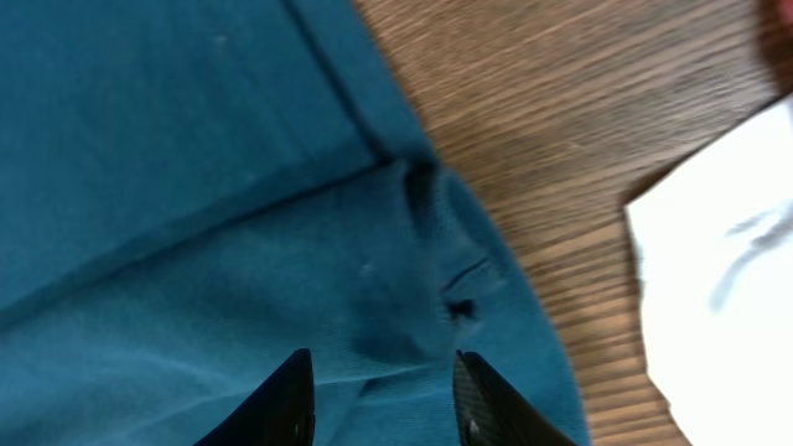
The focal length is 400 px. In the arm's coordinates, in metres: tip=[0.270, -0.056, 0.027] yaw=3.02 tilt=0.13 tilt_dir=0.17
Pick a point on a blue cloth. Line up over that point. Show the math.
Blue cloth: at (243, 223)
Going straight down, the gripper lands at: (406, 285)
Error right in the picture: about -0.053 m
Error up in the picture: about 0.015 m
Picture right, in the arm's axes = (cos(yaw), sin(yaw)) = (cos(3.02), sin(3.02)) = (-0.993, 0.121)
Picture up, in the arm's axes = (-sin(yaw), cos(yaw)) = (-0.121, -0.993)
Move = error right * picture right + error up * picture up = -0.053 * (-0.993, 0.121) + 0.015 * (-0.121, -0.993) = (0.051, -0.021) m
Goal = tip + move = (0.270, -0.056) + (0.051, -0.021) = (0.321, -0.077) m
Length of the move = sqrt(0.051^2 + (-0.021)^2) = 0.055 m
Lined up before the move (within 0.02 m)? 0.055 >= 0.02, so no
